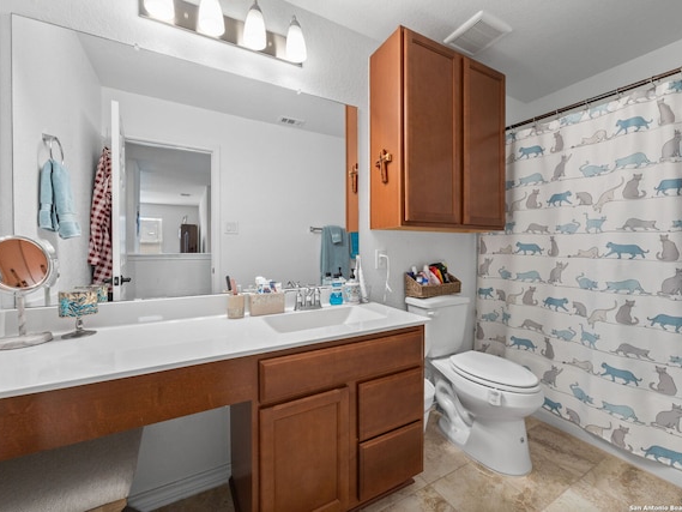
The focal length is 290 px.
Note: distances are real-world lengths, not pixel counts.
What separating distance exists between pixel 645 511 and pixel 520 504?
53 centimetres

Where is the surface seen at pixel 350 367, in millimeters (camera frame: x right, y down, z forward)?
(38, 419, 1106)

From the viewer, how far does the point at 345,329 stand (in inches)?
45.2

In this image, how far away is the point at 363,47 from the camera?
1714 millimetres

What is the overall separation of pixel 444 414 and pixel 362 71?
2153mm

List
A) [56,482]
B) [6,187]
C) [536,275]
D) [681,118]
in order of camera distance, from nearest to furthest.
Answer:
1. [56,482]
2. [6,187]
3. [681,118]
4. [536,275]

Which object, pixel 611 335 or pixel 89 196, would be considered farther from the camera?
pixel 611 335

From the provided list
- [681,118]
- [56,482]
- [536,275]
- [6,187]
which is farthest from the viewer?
[536,275]

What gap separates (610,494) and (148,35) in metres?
2.88

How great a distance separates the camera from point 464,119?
1.67 meters

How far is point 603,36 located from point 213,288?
2.54m

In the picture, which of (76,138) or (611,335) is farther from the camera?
(611,335)

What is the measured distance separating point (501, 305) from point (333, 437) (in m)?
1.63

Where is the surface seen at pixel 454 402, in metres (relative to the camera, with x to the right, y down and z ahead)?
(0.69, 0.88, 1.76)

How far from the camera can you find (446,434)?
1776 millimetres

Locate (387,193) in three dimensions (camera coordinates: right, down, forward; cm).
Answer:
(25, -34, 158)

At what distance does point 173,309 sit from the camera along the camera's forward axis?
4.22ft

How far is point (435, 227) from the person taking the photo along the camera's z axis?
5.33ft

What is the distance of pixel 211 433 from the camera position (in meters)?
1.41

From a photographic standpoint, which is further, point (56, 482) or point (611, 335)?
point (611, 335)

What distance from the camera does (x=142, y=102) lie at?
4.08 ft

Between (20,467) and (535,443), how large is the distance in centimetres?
228

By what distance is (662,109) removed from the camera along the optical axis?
1406mm
